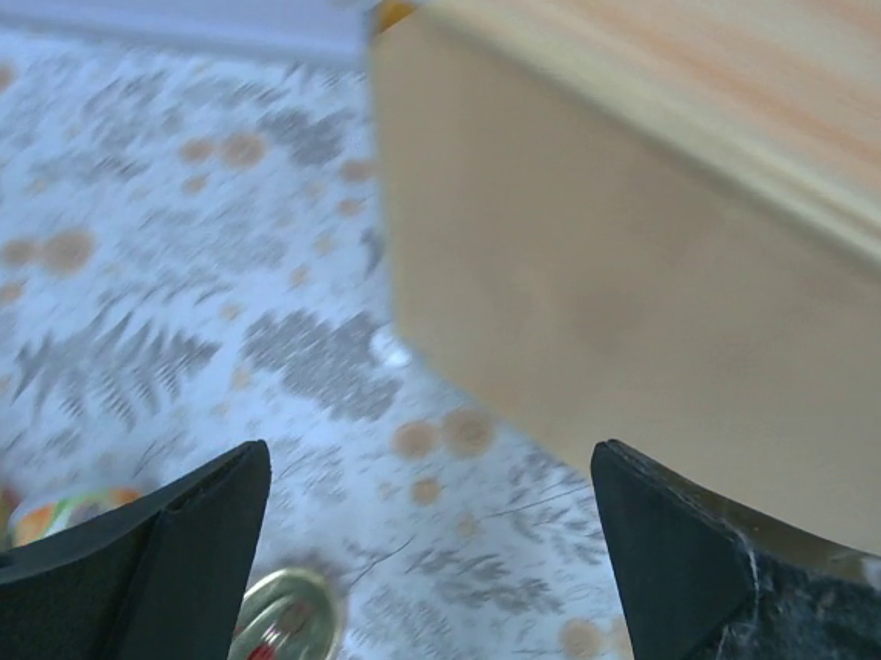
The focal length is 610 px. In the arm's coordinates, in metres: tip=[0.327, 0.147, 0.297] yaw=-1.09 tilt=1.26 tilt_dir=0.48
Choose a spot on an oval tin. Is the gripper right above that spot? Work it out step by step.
Oval tin: at (290, 622)
Going straight down, the gripper lands at: (433, 558)
Gap right in the picture ≈ -0.086 m
Gap up in the picture ≈ -0.042 m
Picture right, in the arm's axes = (cos(yaw), sin(yaw)) = (cos(-1.09), sin(-1.09)) = (0.462, -0.887)
Picture up, in the arm's axes = (-sin(yaw), cos(yaw)) = (0.887, 0.462)
Move = gap right × picture right + gap up × picture up = -0.086 × (0.462, -0.887) + (-0.042) × (0.887, 0.462) = (-0.077, 0.057) m
Goal = tip + move = (0.327, 0.147) + (-0.077, 0.057) = (0.250, 0.204) m
Length of the move = √((-0.077)² + 0.057²) = 0.096 m
Lined up (within 0.02 m)? 0.096 ≥ 0.02, so no
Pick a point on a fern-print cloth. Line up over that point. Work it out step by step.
Fern-print cloth: at (162, 293)
Going straight down, the gripper lands at: (433, 558)
Gap right in the picture ≈ -0.219 m
Gap up in the picture ≈ 0.205 m
Picture right, in the arm's axes = (cos(yaw), sin(yaw)) = (cos(-1.09), sin(-1.09)) = (0.462, -0.887)
Picture up, in the arm's axes = (-sin(yaw), cos(yaw)) = (0.887, 0.462)
Move = gap right × picture right + gap up × picture up = -0.219 × (0.462, -0.887) + 0.205 × (0.887, 0.462) = (0.081, 0.289) m
Goal = tip + move = (0.327, 0.147) + (0.081, 0.289) = (0.408, 0.436) m
Length of the move = √(0.081² + 0.289²) = 0.300 m
Lined up to begin with (within 0.02 m)? 0.300 ≥ 0.02, so no
